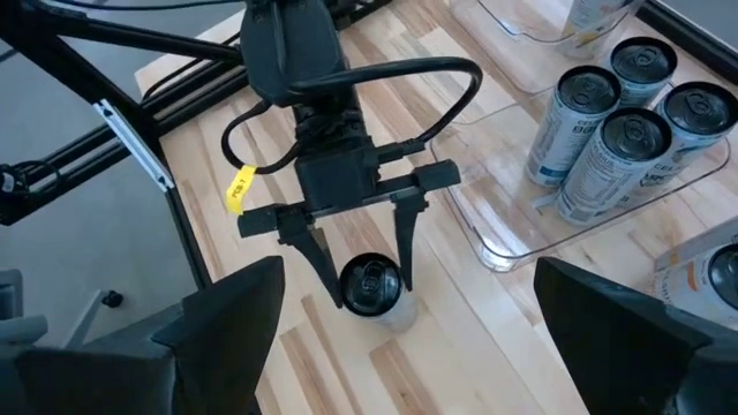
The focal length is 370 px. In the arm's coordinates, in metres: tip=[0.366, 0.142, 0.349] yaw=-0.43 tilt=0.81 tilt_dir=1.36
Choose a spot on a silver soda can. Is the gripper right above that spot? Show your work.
Silver soda can: at (641, 61)
Spot straight below the gripper: (455, 352)
Error right in the image ≈ 0.196 m
Error up in the image ≈ 0.240 m
Image right, in the arm's axes = (cos(yaw), sin(yaw)) = (cos(-0.43), sin(-0.43)) = (0.909, -0.417)
Image up, in the arm's axes = (-sin(yaw), cos(yaw)) = (0.417, 0.909)
Move = error right × image right + error up × image up = 0.196 × (0.909, -0.417) + 0.240 × (0.417, 0.909) = (0.278, 0.136) m
Goal = tip + move = (0.366, 0.142) + (0.278, 0.136) = (0.644, 0.278) m
Length of the move = √(0.278² + 0.136²) = 0.309 m
Lined up (within 0.02 m)? 0.309 ≥ 0.02, so no
